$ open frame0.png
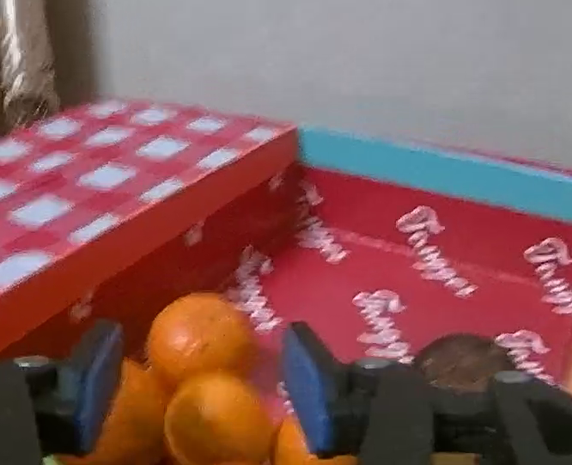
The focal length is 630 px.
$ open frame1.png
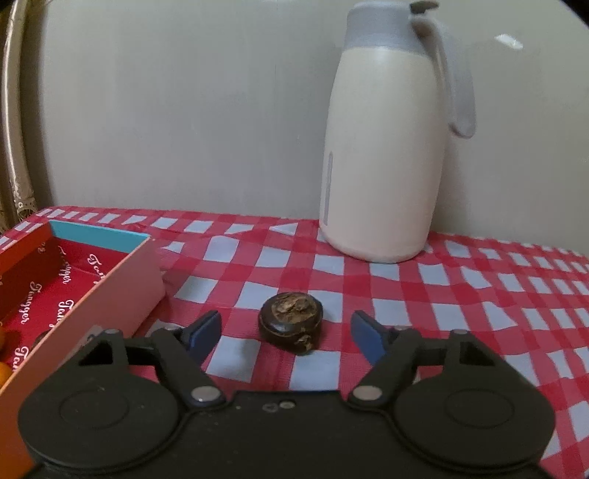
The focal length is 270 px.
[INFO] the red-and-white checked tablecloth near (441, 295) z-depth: 22.5 centimeters
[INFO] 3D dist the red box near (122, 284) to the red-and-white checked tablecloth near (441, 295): 26.5 centimeters
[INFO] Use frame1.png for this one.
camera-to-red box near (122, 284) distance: 16.0 centimeters
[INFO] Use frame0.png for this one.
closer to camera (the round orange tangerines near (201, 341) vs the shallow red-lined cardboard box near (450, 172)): the round orange tangerines
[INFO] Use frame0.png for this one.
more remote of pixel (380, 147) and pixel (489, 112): pixel (489, 112)
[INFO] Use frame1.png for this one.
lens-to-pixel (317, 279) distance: 24.7 centimeters
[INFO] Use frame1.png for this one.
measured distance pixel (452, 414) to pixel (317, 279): 20.4 centimeters
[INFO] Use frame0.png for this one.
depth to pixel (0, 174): 43.1 centimeters
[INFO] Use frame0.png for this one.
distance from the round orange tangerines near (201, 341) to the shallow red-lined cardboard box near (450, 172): 15.8 centimeters
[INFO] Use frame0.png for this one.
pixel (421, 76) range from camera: 51.7 centimeters
